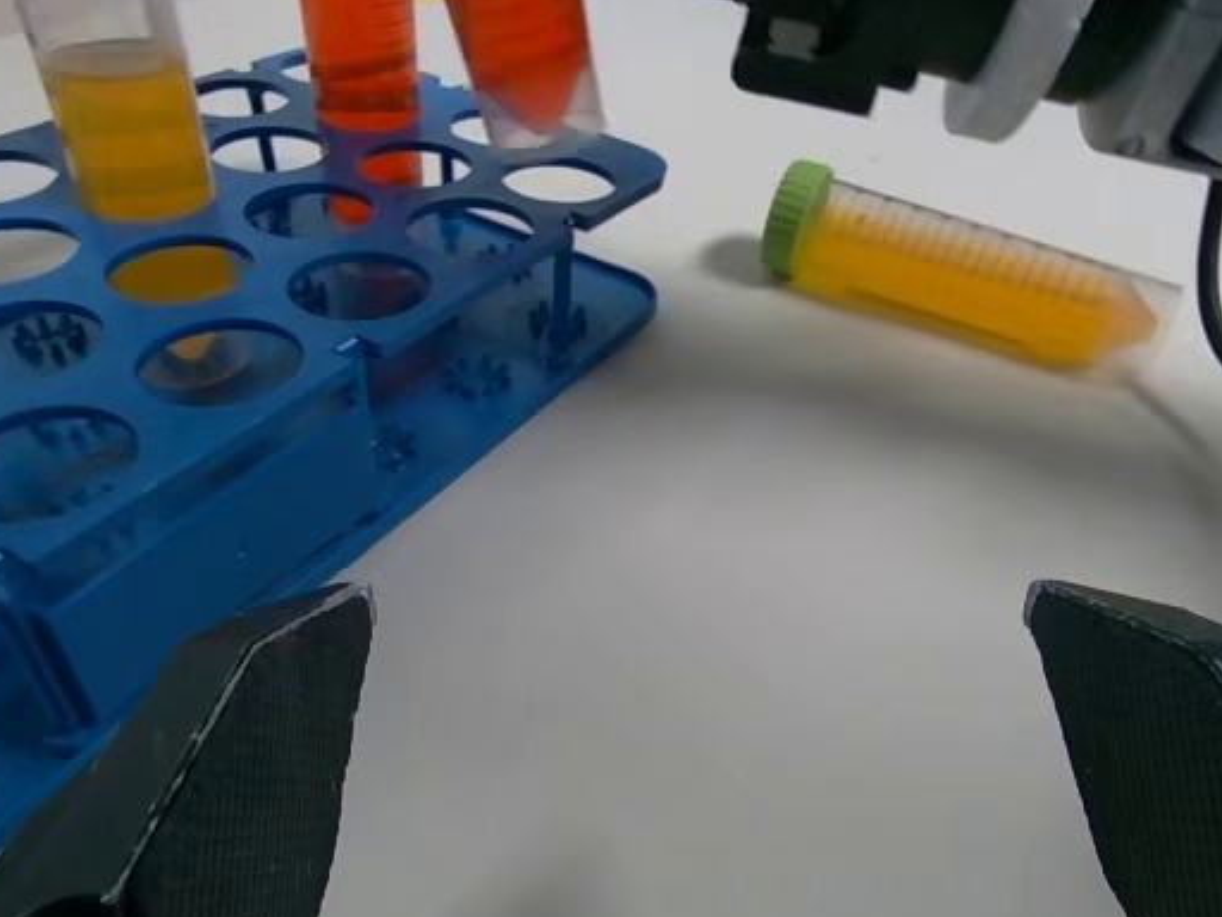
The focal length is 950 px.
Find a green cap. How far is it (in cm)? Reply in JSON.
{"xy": [803, 185], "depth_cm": 27.6}
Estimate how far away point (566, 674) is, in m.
0.18
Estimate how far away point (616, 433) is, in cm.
23.4
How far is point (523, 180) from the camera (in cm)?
27.5
